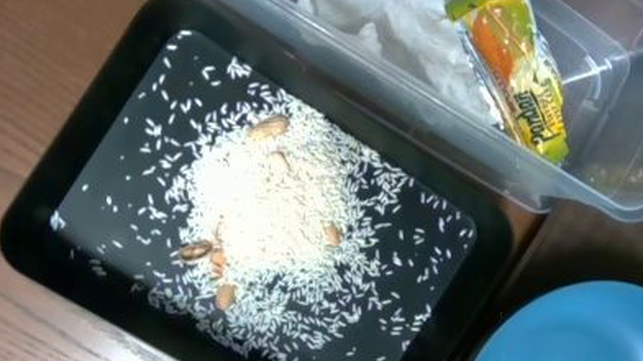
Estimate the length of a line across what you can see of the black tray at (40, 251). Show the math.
Actual span ≈ 29.8 cm
Edge pixels: (73, 112), (461, 338)
Apparent span = √((461 − 73)² + (338 − 112)²) = 449 px
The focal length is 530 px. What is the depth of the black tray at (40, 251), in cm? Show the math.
Depth = focal length × actual span / apparent span = 530 × 29.8 / 449 = 35.2 cm
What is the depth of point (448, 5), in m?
0.33
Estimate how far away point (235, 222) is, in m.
0.35
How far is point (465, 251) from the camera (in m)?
0.39
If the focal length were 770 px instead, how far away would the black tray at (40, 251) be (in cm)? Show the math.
Depth = focal length × actual span / apparent span = 770 × 29.8 / 449 = 51.1 cm
